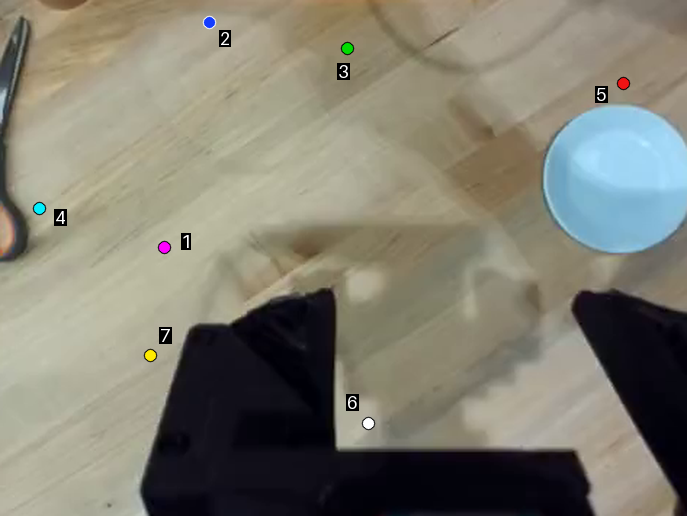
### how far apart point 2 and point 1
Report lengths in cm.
Approx. 18.6cm

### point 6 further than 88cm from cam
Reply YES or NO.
NO

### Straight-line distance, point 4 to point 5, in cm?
Approx. 47.7cm

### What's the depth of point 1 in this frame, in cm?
Approx. 42.1cm

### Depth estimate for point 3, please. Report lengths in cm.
Approx. 42.7cm

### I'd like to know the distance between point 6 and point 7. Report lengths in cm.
Approx. 18.0cm

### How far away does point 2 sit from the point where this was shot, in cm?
Approx. 43.0cm

